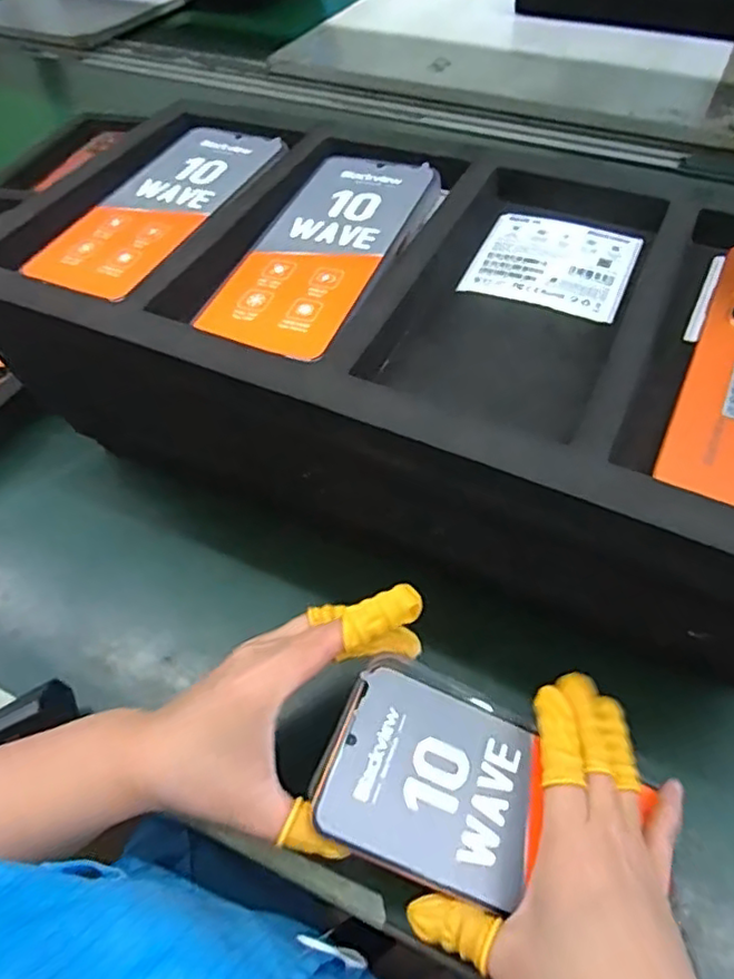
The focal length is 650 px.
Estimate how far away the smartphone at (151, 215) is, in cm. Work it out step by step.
Opposite edges: (20, 271), (284, 143)
Real size across the view ≈ 17.8 cm
Apparent size = √((284 - 20)² + (271 - 143)²) = 293 px
Distance from the camera = focal length × real size / apparent size = 650 × 17.8 / 293 = 39.5 cm
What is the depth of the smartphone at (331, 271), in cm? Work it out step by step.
Opposite edges: (394, 164), (249, 347)
Real size across the view ≈ 13.0 cm
Apparent size = √((394 - 249)² + (347 - 164)²) = 233 px
Distance from the camera = focal length × real size / apparent size = 650 × 13.0 / 233 = 36.3 cm
